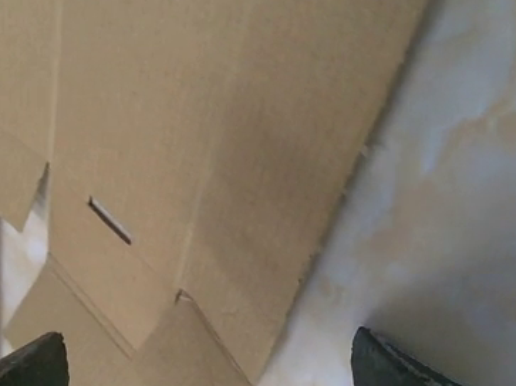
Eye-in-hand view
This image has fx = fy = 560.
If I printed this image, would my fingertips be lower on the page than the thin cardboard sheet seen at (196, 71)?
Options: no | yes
yes
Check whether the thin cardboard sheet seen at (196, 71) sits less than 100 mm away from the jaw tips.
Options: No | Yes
Yes
